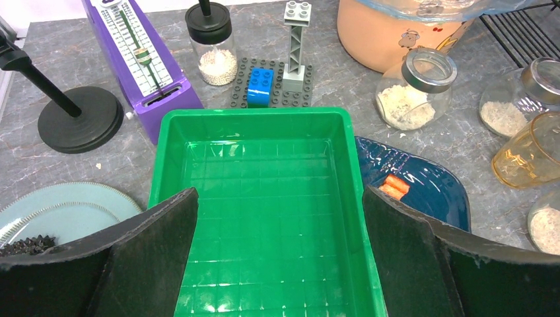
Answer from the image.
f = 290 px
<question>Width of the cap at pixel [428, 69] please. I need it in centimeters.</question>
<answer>7 centimeters</answer>
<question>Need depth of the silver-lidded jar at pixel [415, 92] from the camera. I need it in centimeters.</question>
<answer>37 centimeters</answer>
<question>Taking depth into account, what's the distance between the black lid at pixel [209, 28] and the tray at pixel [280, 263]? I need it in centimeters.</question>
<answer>32 centimeters</answer>
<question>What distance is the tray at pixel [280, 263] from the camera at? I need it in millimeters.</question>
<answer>347 millimeters</answer>
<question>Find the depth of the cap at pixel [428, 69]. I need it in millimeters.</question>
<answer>371 millimeters</answer>
